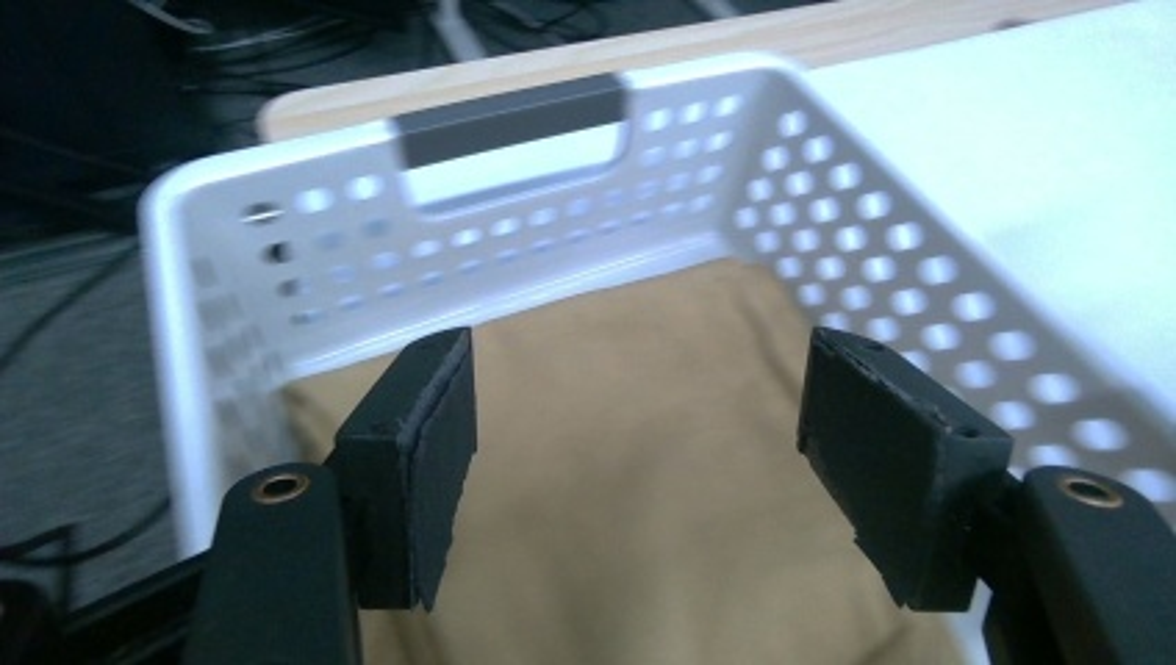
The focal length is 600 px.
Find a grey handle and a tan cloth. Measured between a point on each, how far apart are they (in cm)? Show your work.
Grey handle: pixel (467, 128), depth ≈ 18.4 cm
Tan cloth: pixel (655, 547), depth ≈ 17.9 cm
Offset in the image plane ≈ 13.9 cm
Depth offset = 18.4 - 17.9 = 0.5 cm
Distance = √(offset in the image plane² + depth offset²) = √(13.9² + 0.5²) = 13.9 cm
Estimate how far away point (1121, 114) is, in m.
0.379
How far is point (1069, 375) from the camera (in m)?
0.159
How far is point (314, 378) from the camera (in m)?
0.194
